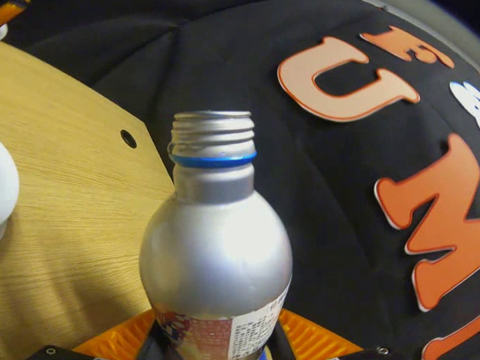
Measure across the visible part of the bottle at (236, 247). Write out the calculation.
True span ≈ 5.9 cm
Endpoints: (141, 247), (290, 247)
Span in the image = 290 - 141 = 149 px
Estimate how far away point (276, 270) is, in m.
0.08
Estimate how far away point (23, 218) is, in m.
0.17
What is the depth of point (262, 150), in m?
0.46
